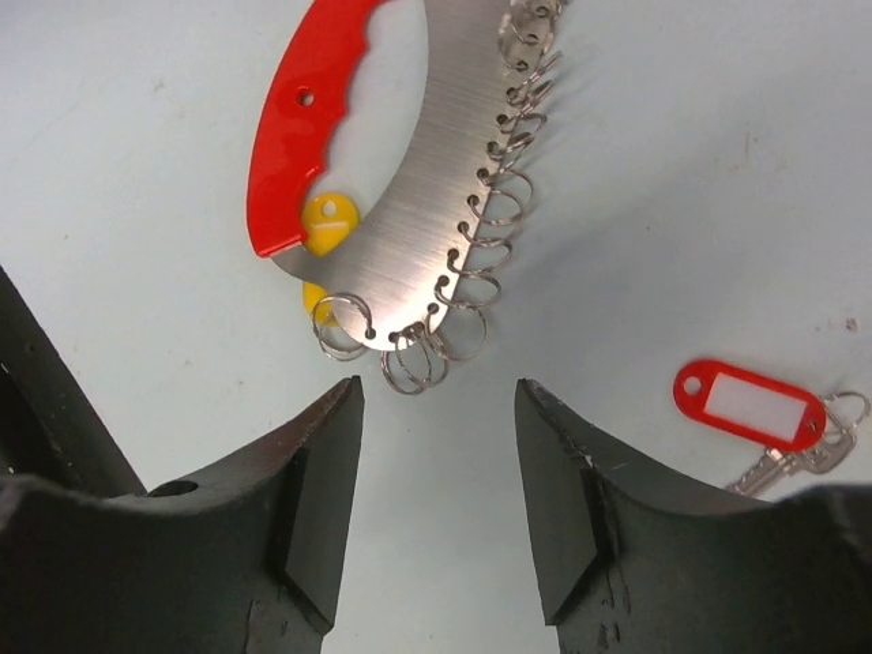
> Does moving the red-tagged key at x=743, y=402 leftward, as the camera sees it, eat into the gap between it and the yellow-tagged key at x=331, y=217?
yes
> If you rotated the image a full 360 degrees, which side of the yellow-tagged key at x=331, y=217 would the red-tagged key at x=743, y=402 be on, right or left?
right
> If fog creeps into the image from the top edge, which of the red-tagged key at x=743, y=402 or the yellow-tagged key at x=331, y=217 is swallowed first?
the yellow-tagged key
